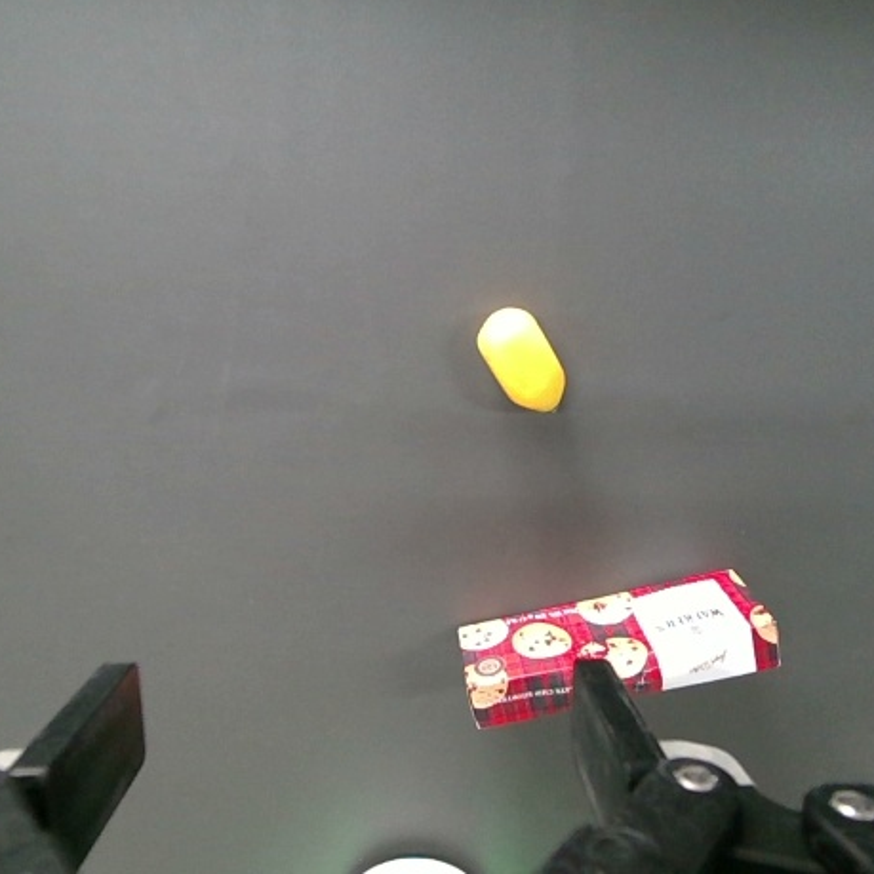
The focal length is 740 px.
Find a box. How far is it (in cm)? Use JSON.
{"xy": [690, 631], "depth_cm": 61.5}
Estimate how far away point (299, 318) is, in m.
0.569
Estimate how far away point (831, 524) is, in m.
0.607
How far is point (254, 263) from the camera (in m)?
0.559
